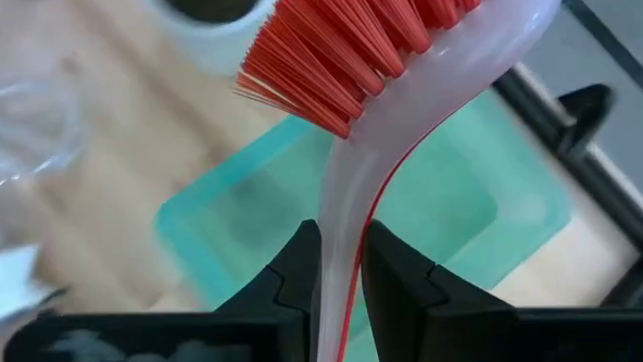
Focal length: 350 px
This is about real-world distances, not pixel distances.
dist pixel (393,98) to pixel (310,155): 0.21 m
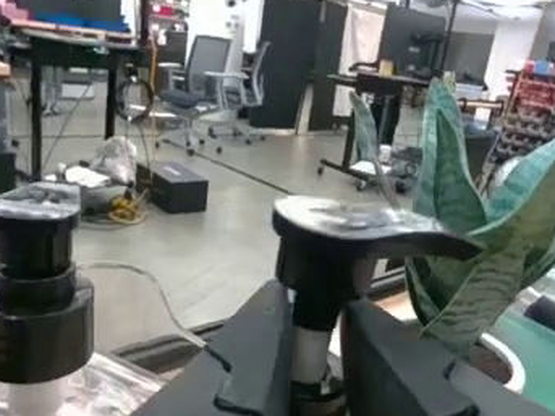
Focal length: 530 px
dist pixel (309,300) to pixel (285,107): 5.27 m
